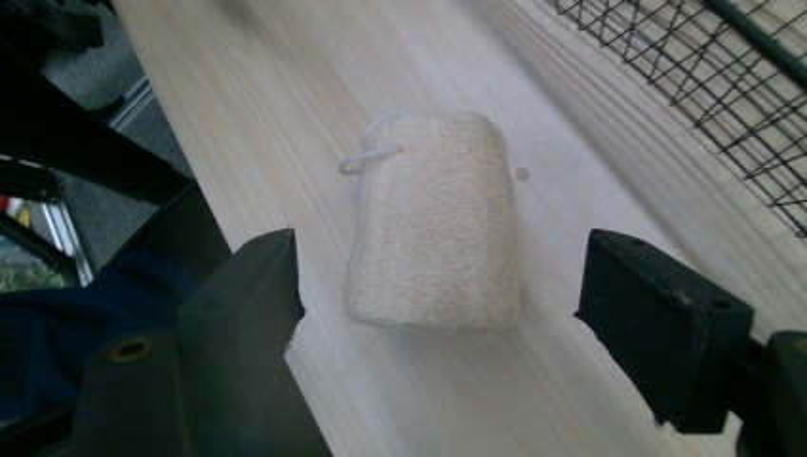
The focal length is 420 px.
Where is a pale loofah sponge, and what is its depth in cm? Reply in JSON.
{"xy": [433, 275], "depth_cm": 13.2}
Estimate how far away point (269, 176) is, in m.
0.236
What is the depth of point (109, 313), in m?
0.302
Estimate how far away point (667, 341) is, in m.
0.070
